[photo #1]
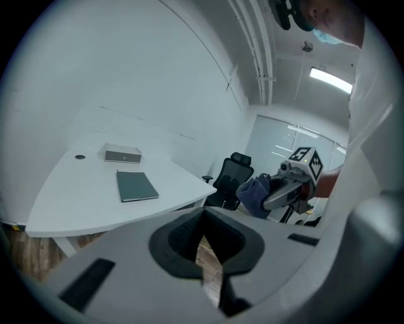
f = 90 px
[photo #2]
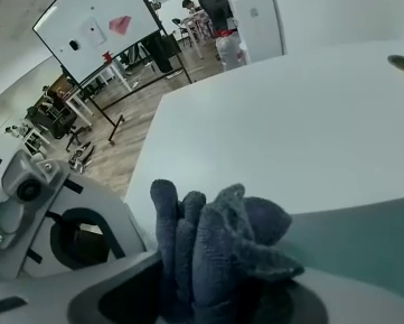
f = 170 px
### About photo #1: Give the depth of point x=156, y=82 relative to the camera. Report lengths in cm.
approx. 59.7 centimetres

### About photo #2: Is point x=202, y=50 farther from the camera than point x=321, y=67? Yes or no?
yes

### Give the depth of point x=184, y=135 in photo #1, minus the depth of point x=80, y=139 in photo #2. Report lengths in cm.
-161.3 centimetres

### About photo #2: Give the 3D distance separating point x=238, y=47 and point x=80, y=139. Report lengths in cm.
approx. 293.7 centimetres

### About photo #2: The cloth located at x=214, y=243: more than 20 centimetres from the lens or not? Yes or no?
no

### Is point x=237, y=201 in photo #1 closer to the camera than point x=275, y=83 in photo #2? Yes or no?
no

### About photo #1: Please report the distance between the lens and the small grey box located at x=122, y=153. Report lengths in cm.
approx. 50.6 centimetres

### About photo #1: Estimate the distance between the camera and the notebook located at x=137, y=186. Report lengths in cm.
approx. 37.0 centimetres

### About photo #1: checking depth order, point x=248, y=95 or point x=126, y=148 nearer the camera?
point x=126, y=148

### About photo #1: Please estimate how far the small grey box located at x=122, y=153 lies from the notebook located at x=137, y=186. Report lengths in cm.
approx. 30.5 centimetres

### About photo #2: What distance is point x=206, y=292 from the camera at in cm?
approx. 7.4 centimetres

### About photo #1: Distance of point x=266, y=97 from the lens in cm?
approx. 192.4 centimetres

